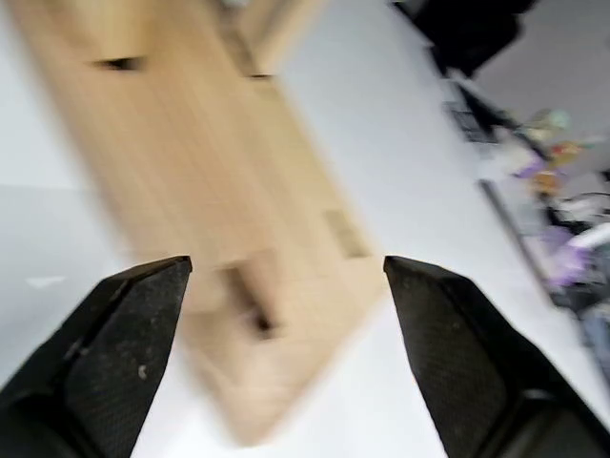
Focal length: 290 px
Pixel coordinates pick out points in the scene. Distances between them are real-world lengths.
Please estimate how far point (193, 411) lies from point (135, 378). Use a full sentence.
From point (193, 411) to point (135, 378) it is 7.0 centimetres.
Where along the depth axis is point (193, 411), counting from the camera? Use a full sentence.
Relative to the camera, point (193, 411) sits at a depth of 12.6 centimetres.
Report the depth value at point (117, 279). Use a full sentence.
In camera coordinates, point (117, 279) has a depth of 6.9 centimetres.
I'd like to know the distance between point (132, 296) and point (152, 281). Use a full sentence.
The direct distance between point (132, 296) and point (152, 281) works out to 0.9 centimetres.
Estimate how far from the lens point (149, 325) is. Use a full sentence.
Along the camera's viewing axis, point (149, 325) is 7.4 centimetres out.
